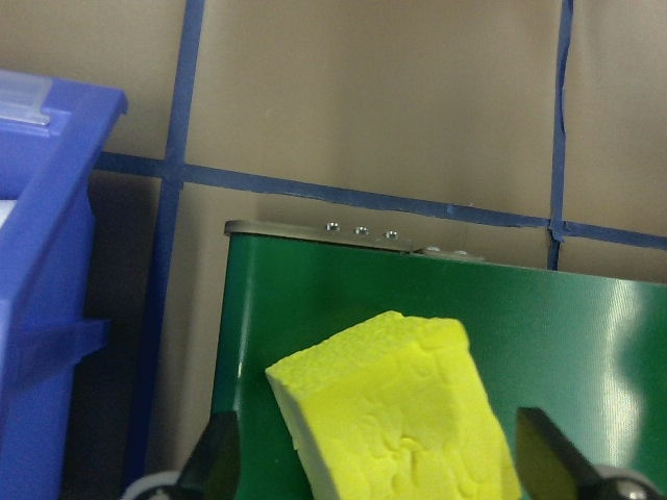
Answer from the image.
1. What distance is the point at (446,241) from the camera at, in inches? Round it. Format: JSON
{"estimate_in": 12}
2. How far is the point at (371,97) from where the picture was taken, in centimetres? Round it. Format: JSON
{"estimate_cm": 29}
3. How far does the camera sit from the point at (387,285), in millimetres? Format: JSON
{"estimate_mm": 213}
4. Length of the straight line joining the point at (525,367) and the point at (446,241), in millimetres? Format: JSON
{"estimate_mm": 98}
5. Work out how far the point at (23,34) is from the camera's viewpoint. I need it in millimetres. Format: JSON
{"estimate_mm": 249}
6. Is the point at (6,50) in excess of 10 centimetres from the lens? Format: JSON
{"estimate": true}
